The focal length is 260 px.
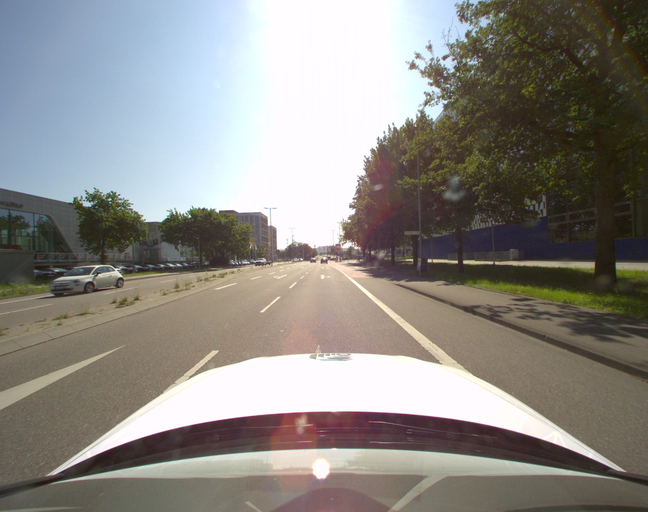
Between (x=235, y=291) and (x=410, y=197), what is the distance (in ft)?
48.9

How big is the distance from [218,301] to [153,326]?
321cm

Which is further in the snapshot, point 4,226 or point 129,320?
point 4,226

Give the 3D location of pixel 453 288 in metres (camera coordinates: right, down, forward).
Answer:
(5.39, 1.34, 10.61)

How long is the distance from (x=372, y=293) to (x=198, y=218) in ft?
140

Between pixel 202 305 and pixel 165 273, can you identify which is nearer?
pixel 202 305

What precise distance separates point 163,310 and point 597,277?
49.5 ft

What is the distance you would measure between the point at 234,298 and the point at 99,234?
25.2 metres

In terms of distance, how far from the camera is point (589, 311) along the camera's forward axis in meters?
5.77

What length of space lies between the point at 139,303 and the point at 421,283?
11822 millimetres

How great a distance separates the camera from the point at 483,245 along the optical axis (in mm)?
38993

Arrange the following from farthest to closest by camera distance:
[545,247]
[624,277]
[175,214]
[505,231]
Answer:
[175,214], [505,231], [545,247], [624,277]

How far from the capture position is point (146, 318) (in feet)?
22.3

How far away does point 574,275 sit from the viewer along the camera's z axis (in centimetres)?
1399

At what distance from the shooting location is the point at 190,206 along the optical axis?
47533mm

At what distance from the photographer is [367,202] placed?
2714 cm

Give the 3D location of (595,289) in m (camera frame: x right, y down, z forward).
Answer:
(9.98, 1.23, 9.31)

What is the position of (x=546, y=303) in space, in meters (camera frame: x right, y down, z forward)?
(5.97, 1.26, 6.82)

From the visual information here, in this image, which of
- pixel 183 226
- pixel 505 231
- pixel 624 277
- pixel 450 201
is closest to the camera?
pixel 624 277

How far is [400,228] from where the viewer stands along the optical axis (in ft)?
92.9

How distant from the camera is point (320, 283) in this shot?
50.9 feet

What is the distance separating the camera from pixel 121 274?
16416 millimetres

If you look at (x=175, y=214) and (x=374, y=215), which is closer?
(x=374, y=215)
